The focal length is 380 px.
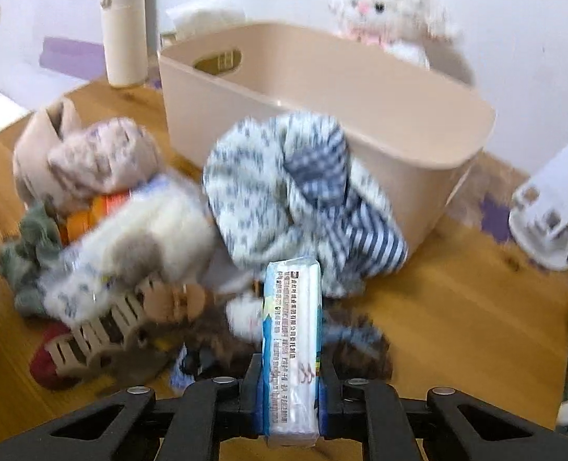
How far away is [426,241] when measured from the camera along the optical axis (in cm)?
33.8

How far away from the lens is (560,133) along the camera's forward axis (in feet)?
1.347

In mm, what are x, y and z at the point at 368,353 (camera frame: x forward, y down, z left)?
(222, 73, -51)

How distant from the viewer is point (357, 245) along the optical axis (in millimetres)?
241

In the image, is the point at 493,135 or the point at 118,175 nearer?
the point at 118,175

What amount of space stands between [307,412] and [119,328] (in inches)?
5.81

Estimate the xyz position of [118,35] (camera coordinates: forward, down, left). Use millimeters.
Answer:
(465, -280, 231)

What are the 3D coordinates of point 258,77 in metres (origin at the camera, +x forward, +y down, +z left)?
(0.442, -0.184, 0.030)

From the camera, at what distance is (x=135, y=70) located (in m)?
0.515

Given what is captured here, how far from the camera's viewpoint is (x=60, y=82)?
0.702 m

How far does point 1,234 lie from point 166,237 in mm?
213

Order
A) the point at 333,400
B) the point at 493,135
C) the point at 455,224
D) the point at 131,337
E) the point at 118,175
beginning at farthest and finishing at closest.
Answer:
the point at 493,135, the point at 455,224, the point at 118,175, the point at 131,337, the point at 333,400

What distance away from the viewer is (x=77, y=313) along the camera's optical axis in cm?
21.0

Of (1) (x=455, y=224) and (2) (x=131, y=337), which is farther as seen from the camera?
(1) (x=455, y=224)

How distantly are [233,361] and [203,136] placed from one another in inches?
8.29

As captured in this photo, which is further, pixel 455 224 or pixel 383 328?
pixel 455 224

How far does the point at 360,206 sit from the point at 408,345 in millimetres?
106

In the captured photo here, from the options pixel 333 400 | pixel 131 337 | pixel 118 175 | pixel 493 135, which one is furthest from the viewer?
pixel 493 135

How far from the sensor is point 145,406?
76mm

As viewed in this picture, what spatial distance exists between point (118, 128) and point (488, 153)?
1.531 ft

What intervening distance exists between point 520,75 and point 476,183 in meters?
0.163

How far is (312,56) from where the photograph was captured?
0.403 m

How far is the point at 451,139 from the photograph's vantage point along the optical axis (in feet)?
1.206
